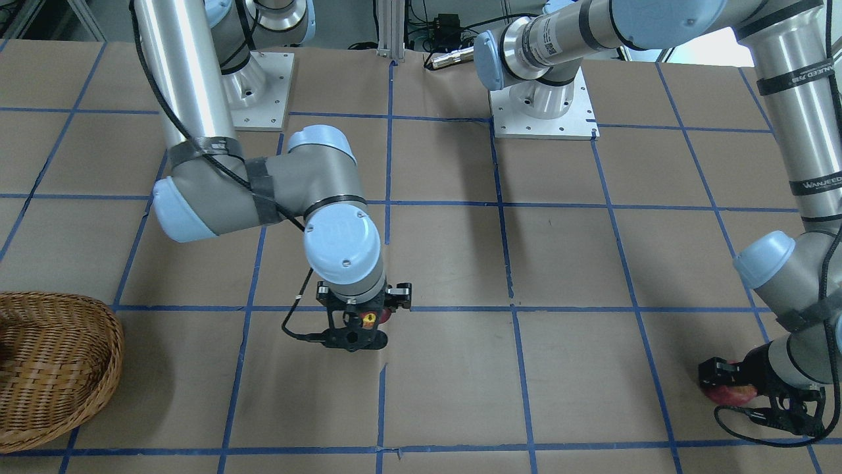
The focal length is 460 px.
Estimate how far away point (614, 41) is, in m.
0.666
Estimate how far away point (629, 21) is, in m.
0.582
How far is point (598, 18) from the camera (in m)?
0.660
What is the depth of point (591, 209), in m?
0.986
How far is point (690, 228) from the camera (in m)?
0.978
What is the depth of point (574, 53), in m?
0.748
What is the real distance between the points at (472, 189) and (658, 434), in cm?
56.8
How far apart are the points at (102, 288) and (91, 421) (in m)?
0.239
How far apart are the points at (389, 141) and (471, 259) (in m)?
0.346
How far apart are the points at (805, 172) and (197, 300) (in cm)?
97.4
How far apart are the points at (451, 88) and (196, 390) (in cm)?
86.1
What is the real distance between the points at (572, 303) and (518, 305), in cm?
10.5
